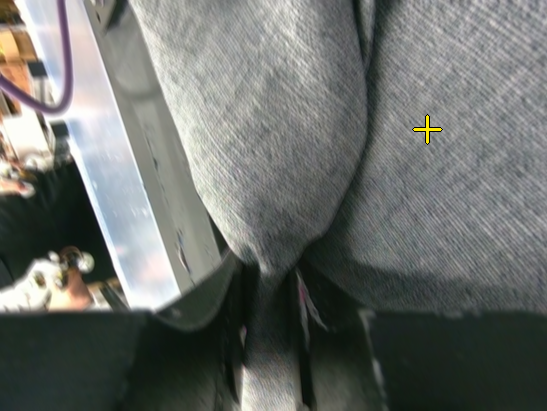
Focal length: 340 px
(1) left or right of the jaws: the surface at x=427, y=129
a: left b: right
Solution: b
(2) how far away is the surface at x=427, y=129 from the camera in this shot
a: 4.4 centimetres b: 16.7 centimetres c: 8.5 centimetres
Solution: c
